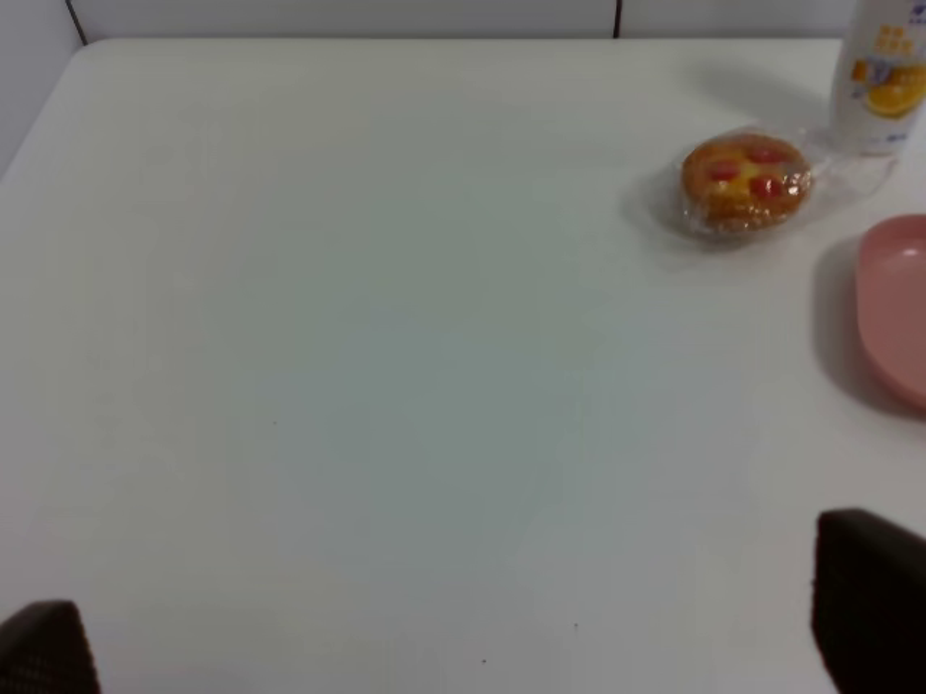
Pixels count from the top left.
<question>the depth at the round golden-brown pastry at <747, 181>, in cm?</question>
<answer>approx. 49.6 centimetres</answer>
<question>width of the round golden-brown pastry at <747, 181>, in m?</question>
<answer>approx. 0.073 metres</answer>
